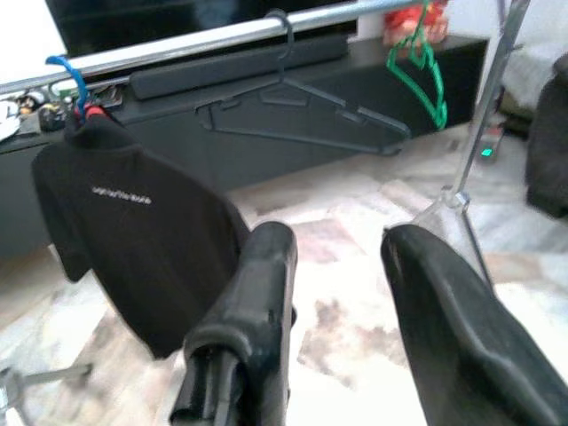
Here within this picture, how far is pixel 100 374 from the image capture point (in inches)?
38.37

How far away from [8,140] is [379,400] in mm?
1170

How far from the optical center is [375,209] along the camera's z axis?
4.461ft

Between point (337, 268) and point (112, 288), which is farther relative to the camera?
point (337, 268)

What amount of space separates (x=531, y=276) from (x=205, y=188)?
102.9 cm

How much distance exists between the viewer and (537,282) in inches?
39.86

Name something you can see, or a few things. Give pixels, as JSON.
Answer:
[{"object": "bare dark hanger", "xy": [293, 106]}]

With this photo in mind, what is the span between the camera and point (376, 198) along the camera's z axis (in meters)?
1.407

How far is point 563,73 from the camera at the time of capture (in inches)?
43.54

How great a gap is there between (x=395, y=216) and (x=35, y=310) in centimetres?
128.9

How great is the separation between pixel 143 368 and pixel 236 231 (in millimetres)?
738

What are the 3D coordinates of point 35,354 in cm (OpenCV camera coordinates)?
(-73.9, 43.2, 105.9)

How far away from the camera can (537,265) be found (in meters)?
1.055

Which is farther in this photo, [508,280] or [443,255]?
[508,280]

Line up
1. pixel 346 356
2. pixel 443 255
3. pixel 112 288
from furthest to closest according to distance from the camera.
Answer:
pixel 346 356 → pixel 112 288 → pixel 443 255

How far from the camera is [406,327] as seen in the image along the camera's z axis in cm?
8.7

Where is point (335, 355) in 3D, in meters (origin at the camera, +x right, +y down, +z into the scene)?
(0.131, 0.381, 0.929)

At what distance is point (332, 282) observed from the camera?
1.112 meters
